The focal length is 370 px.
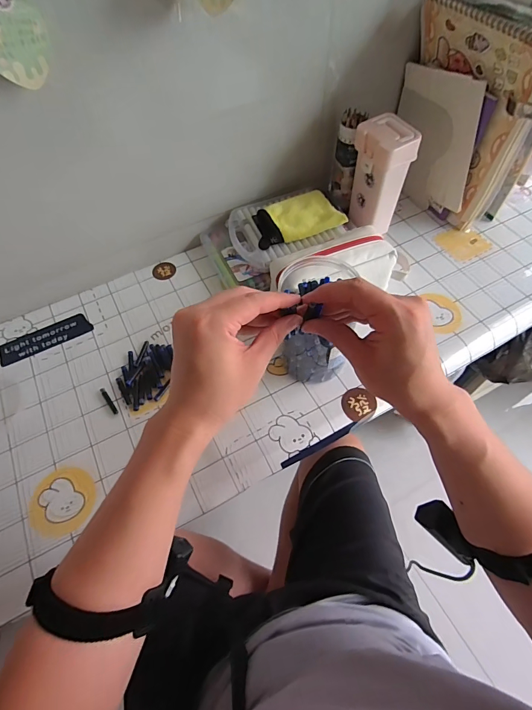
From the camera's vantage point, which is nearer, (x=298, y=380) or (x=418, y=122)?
(x=298, y=380)

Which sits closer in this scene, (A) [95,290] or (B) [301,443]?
(B) [301,443]

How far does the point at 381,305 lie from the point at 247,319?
0.351ft

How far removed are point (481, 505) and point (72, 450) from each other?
47.1 cm

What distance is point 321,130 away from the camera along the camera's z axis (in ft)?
2.08

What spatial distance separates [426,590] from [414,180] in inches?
41.54

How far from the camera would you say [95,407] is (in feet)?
1.69

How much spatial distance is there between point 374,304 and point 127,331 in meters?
0.42

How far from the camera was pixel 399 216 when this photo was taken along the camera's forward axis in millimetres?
708

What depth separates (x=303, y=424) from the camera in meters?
0.50

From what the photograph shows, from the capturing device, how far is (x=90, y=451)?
1.579 ft

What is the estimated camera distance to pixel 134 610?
0.918 feet

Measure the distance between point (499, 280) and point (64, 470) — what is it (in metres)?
0.72

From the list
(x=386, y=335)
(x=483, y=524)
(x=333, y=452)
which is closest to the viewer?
(x=386, y=335)

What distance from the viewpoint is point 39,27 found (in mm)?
368

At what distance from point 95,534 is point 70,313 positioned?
1.430 ft

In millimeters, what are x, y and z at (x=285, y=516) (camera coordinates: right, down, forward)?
(44, 359, 817)

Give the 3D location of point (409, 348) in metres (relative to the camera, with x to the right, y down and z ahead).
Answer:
(0.113, -0.005, 0.291)

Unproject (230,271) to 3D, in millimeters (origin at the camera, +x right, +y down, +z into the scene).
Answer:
(-58, -136, 604)

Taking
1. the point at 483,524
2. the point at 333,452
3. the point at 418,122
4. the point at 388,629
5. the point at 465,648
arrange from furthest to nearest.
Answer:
the point at 465,648 → the point at 333,452 → the point at 418,122 → the point at 388,629 → the point at 483,524

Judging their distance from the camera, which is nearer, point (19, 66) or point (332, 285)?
point (332, 285)

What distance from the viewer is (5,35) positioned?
0.36m

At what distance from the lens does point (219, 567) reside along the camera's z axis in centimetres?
76.5
